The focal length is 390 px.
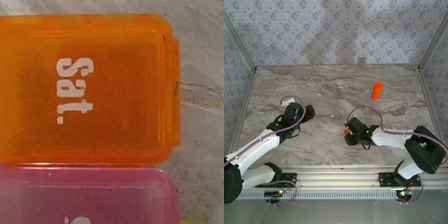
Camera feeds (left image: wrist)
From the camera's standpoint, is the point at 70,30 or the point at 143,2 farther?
the point at 143,2

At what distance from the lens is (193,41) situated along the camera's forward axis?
9.6cm

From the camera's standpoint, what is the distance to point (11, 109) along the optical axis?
72 millimetres

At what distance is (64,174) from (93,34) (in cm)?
2.7

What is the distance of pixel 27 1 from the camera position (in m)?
0.095

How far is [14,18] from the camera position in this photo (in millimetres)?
72

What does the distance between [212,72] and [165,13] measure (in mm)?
18

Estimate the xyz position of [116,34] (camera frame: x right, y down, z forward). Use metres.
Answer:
(0.001, -0.014, 0.072)

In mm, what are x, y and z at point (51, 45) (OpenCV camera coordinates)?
(-11, -13, 72)

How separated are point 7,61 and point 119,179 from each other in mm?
31

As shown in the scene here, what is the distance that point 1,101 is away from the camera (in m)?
0.072

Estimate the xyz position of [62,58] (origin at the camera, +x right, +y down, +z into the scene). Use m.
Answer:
(-0.009, -0.010, 0.072)

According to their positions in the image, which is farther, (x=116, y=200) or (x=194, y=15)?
(x=194, y=15)

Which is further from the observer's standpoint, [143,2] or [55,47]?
[143,2]

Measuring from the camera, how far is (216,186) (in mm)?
98

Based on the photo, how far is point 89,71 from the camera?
7.2 cm

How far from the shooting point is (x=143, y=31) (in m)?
0.072

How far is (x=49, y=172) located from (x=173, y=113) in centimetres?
2.6

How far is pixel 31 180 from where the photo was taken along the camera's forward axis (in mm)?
72

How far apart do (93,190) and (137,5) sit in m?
0.048

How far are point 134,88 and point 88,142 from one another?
13mm
